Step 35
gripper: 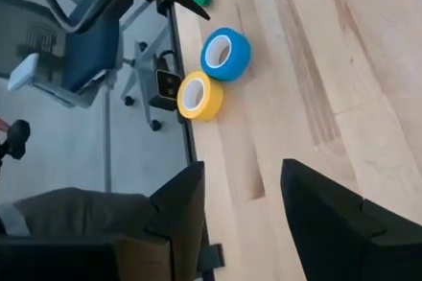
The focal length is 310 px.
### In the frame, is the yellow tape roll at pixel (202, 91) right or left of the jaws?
left

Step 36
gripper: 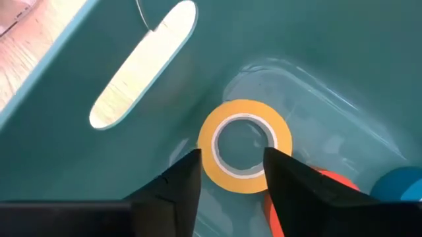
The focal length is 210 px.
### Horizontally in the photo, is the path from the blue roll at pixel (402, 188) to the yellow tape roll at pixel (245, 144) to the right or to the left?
left

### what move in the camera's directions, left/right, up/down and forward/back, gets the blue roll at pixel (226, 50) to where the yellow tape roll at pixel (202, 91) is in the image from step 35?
0.031 m left, then 0.050 m down, then 0.016 m forward

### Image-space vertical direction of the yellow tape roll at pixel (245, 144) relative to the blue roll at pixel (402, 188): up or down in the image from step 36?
up

